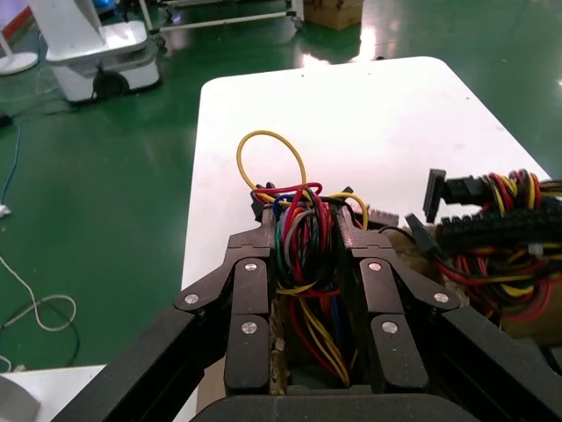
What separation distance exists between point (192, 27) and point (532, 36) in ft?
7.15

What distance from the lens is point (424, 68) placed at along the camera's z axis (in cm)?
88.0

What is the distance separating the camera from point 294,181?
0.65 metres

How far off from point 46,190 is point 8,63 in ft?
4.88

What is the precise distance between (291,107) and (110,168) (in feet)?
3.86

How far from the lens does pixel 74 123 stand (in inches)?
77.71

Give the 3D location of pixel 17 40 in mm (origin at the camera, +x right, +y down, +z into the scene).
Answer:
(-1952, -1257, 2808)

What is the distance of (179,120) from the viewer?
1.92 m

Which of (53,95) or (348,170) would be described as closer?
(348,170)

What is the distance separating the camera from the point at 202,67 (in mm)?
2314

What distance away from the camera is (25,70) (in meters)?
2.46

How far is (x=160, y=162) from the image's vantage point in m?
1.70

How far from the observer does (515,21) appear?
2.39 metres

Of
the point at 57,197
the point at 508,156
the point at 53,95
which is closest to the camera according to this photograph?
the point at 508,156

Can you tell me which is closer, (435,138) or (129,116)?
(435,138)

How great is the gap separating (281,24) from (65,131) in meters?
1.64

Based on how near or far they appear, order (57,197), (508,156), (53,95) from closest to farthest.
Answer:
(508,156)
(57,197)
(53,95)

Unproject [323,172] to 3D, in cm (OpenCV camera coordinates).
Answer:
(7.3, -6.6, 66.1)

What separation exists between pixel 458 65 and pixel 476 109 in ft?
5.11

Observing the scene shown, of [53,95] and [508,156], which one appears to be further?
[53,95]

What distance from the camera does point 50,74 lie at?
2405 millimetres

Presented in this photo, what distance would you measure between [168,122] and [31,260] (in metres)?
0.89

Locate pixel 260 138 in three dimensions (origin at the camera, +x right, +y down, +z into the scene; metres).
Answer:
(-0.040, -0.139, 0.739)
